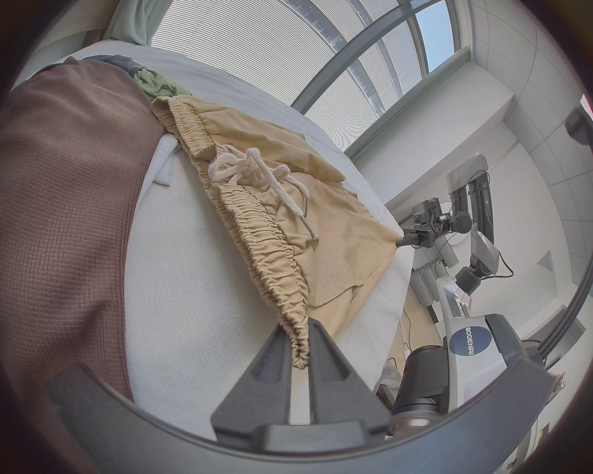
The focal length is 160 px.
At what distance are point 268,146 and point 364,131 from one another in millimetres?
2158

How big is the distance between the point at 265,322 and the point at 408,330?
69.68 inches

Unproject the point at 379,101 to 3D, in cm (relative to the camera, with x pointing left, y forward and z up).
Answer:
(-94.3, 134.2, 155.3)

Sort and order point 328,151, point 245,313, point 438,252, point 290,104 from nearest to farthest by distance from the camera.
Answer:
point 245,313
point 328,151
point 290,104
point 438,252

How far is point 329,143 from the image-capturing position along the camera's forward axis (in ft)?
3.374

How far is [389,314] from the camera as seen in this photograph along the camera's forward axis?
0.260 meters

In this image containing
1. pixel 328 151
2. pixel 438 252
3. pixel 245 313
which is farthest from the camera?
pixel 438 252

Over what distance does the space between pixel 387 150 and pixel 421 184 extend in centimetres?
69.3

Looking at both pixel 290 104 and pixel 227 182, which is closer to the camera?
pixel 227 182

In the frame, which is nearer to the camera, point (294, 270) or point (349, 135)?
point (294, 270)

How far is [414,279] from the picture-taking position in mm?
1978

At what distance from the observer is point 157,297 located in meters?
0.077

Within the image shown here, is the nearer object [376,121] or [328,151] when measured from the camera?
[328,151]

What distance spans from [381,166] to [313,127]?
4.004 feet

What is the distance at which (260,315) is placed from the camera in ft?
0.387

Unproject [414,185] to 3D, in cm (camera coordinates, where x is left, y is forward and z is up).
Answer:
(-152.1, 171.4, 67.3)

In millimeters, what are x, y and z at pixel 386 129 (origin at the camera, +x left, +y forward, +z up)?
(-1141, 1613, 1372)

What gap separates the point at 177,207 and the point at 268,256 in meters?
0.098

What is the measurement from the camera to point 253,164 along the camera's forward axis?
0.126 m

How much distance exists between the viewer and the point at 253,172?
5.01 inches

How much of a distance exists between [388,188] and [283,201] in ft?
7.019

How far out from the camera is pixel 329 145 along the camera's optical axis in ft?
3.060

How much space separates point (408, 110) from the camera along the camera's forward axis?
4.501 feet
